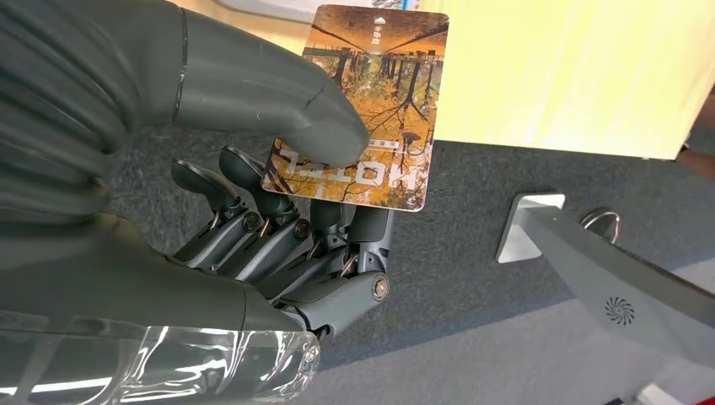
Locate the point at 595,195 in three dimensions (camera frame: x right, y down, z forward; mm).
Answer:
(1120, -56, 1682)

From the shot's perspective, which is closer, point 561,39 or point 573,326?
point 561,39

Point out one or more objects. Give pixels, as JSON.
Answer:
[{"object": "orange-brown card", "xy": [363, 110]}]

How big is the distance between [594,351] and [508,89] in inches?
105.40

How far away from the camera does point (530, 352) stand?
6.635ft

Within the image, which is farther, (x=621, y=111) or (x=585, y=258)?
(x=585, y=258)

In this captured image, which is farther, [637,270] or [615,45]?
[637,270]

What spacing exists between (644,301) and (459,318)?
72.5 centimetres

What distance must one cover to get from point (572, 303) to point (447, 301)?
91.0cm

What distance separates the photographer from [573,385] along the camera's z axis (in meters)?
2.429

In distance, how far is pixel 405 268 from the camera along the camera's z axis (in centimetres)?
138.8

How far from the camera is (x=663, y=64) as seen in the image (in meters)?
0.385

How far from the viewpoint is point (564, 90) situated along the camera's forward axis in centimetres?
34.5

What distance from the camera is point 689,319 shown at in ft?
3.224

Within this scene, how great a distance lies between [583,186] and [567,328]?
937 millimetres

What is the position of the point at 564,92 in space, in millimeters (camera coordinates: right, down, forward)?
(200, -110, 346)

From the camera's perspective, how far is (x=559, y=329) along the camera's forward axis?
2.045 m

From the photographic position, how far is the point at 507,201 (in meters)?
1.461
